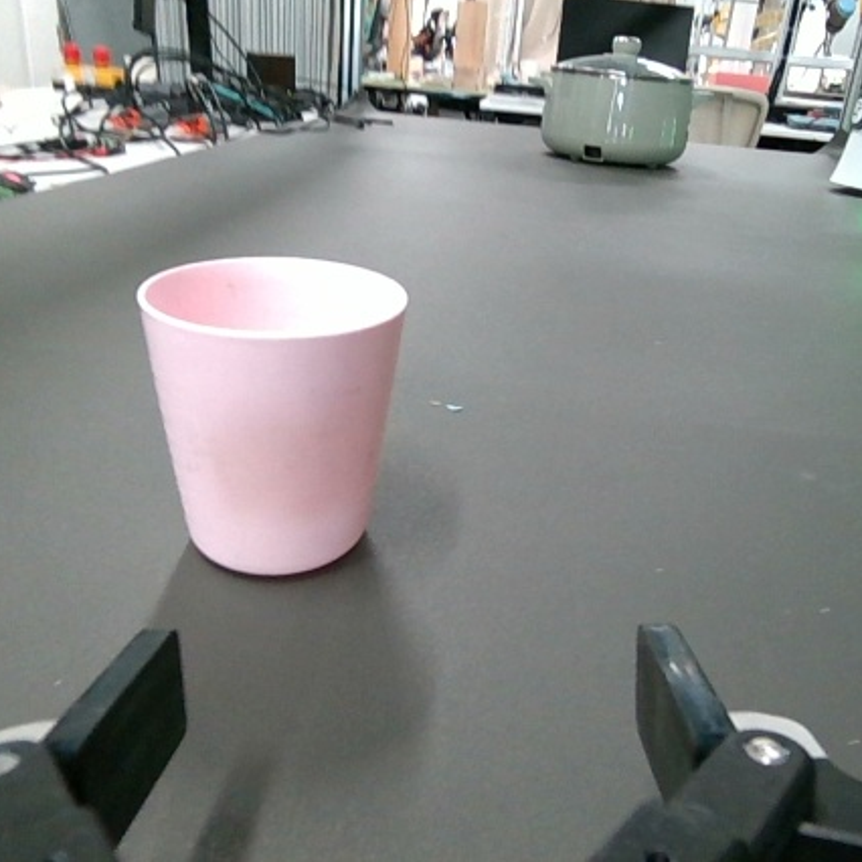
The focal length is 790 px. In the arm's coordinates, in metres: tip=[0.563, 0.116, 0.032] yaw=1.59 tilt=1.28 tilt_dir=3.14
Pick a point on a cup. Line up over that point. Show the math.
Cup: pixel (276, 413)
Going straight down, the gripper lands at: (410, 782)
Error right in the picture ≈ -0.041 m
Error up in the picture ≈ 0.060 m
Picture right, in the arm's axes = (cos(yaw), sin(yaw)) = (cos(1.59), sin(1.59)) = (-0.019, 1.000)
Picture up, in the arm's axes = (-sin(yaw), cos(yaw)) = (-1.000, -0.019)
Move = error right · picture right + error up · picture up = -0.041 · (-0.019, 1.000) + 0.060 · (-1.000, -0.019) = (-0.059, -0.042) m
Target = tip + move = (0.563, 0.116) + (-0.059, -0.042) = (0.504, 0.074) m
Distance to move = √((-0.059)² + (-0.042)²) = 0.072 m
Already lined up (within 0.02 m)? 0.072 ≥ 0.02, so no
